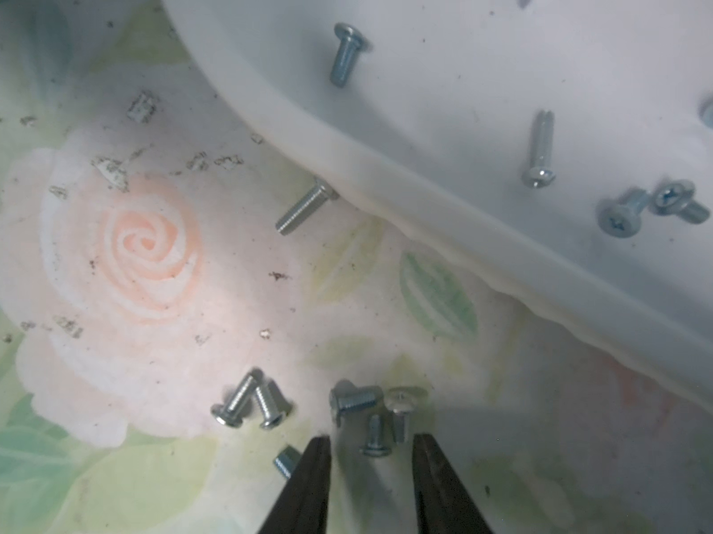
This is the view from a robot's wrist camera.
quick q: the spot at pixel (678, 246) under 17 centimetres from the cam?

yes

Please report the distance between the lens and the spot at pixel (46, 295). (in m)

Along the camera's viewing axis, the spot at pixel (46, 295) is 0.111 metres out.

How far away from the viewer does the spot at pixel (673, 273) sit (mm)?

The z-distance from the camera to the spot at pixel (673, 273) is 102 millimetres.

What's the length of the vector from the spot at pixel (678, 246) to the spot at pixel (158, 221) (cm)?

Measured in 3D, the distance from the spot at pixel (678, 246) to the spot at pixel (158, 221) is 18.4 centimetres.

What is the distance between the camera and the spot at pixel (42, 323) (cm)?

The spot at pixel (42, 323) has a depth from the camera of 11.1 centimetres.

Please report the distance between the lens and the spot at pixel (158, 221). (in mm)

Looking through the camera, the spot at pixel (158, 221) is about 111 millimetres away.

